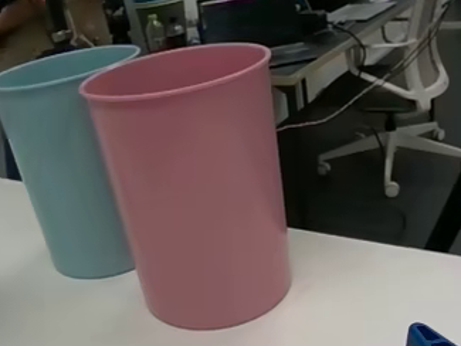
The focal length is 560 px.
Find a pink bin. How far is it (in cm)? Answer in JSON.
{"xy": [193, 166], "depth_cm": 42.8}
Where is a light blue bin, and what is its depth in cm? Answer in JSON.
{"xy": [54, 142], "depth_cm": 53.9}
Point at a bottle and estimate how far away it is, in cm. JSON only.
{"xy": [155, 37], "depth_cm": 163.2}
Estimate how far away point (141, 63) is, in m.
0.539
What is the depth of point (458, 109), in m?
2.939
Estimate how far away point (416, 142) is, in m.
2.390
